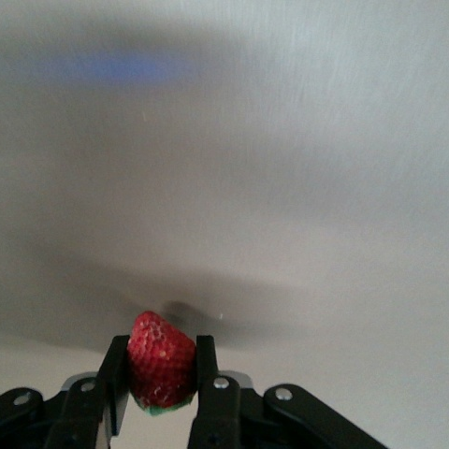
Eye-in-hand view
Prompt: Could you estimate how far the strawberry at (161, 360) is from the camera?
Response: Roughly 13.7 cm.

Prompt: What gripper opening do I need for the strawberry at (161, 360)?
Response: I'd put it at 2.6 cm.

